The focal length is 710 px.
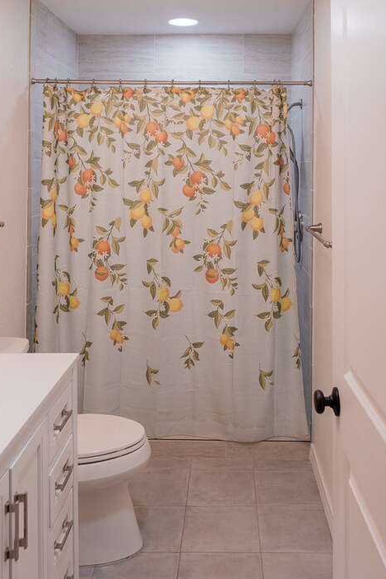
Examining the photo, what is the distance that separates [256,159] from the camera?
3691mm

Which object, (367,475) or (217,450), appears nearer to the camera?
(367,475)

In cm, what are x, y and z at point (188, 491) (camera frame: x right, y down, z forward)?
(-2, 95, 339)

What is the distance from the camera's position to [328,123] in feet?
10.2

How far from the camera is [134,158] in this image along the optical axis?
3700 mm

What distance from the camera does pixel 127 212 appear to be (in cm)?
373

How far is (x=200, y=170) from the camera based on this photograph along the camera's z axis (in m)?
3.72

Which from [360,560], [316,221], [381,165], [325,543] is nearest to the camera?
[381,165]

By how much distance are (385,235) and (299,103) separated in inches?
112

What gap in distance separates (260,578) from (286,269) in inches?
64.3

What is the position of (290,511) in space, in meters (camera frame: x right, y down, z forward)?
(0.43, 0.97, 3.19)

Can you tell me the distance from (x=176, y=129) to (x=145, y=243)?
0.61 metres

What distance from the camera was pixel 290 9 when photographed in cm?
384

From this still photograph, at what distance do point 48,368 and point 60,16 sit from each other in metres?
2.59

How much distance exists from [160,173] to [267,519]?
5.81ft

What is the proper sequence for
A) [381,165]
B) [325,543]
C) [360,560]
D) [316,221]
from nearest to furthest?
[381,165] → [360,560] → [325,543] → [316,221]

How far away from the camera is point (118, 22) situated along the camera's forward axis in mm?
4125

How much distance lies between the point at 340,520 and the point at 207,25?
3.32 m

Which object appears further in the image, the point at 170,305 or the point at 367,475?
the point at 170,305

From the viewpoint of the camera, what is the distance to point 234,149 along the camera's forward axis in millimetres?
3686

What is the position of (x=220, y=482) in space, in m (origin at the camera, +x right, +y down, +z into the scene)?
(0.13, 0.93, 3.49)

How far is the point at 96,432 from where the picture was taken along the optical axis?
2.82 meters
